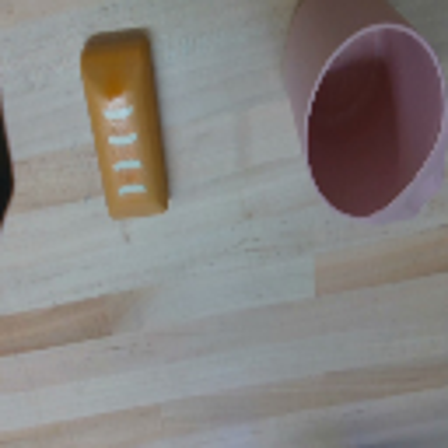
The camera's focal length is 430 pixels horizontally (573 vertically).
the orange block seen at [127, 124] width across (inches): 1.8
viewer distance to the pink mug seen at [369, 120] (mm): 313
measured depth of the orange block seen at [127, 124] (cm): 30.2
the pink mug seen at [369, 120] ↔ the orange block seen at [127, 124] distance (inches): 6.8
